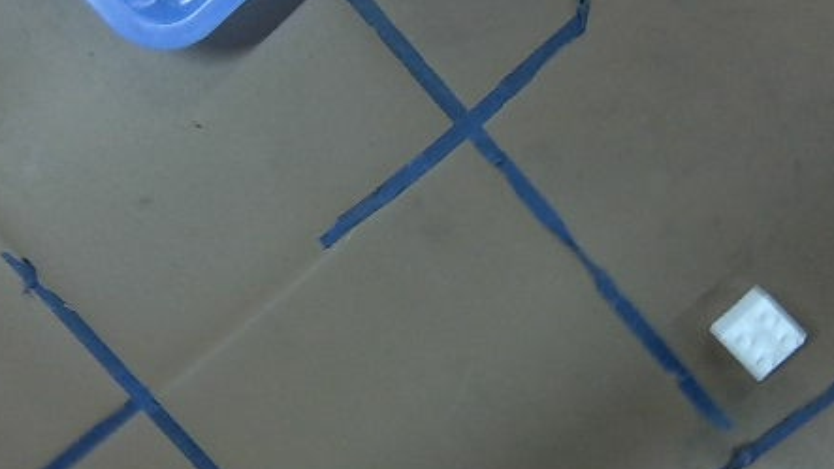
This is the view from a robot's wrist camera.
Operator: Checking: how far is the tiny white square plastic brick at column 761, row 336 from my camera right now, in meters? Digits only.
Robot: 0.456
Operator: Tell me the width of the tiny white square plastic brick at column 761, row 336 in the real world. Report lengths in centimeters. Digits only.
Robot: 3.8
